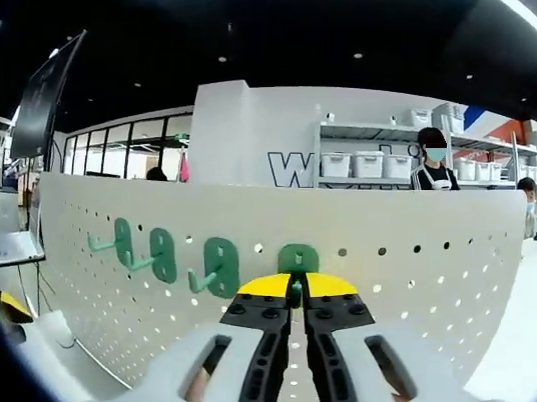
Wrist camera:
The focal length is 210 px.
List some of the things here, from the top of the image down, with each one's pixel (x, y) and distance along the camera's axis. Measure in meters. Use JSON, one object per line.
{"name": "white storage bin", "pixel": [454, 112], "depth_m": 2.080}
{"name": "white storage bin", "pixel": [417, 118], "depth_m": 2.051}
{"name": "white storage bin", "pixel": [333, 164], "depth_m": 2.050}
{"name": "white storage bin", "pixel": [367, 164], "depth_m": 2.007}
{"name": "white storage bin", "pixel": [394, 166], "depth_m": 1.995}
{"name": "white storage bin", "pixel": [466, 168], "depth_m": 1.792}

